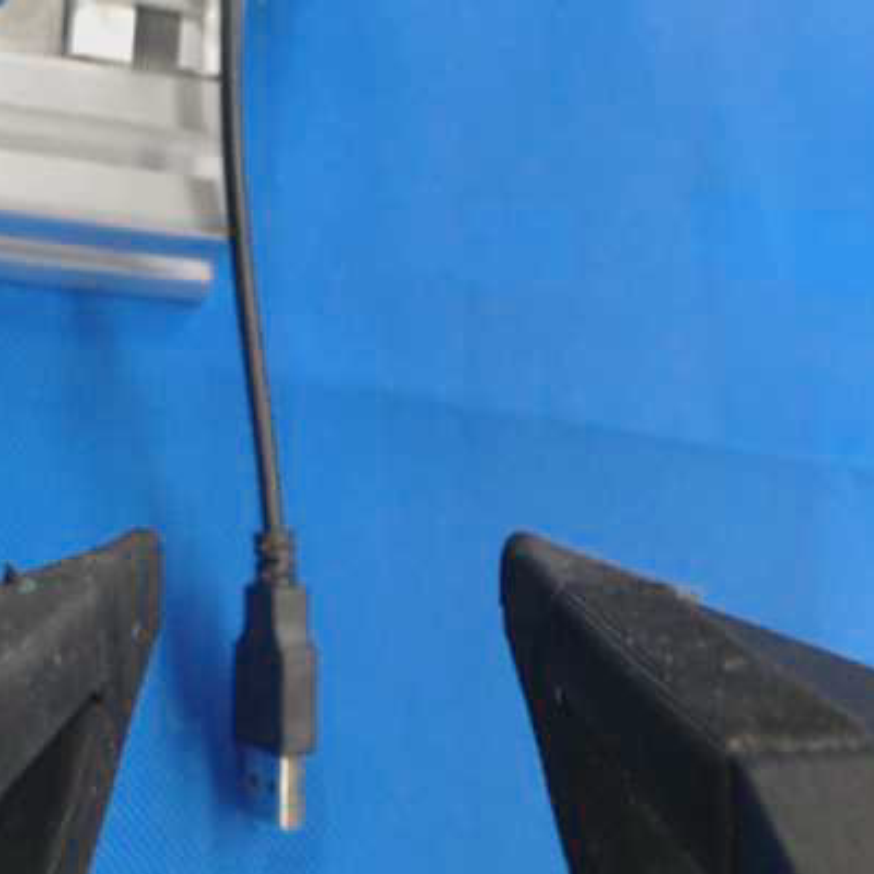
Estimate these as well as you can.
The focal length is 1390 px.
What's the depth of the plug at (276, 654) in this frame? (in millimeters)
About 218 mm.
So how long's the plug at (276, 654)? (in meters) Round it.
About 0.05 m.
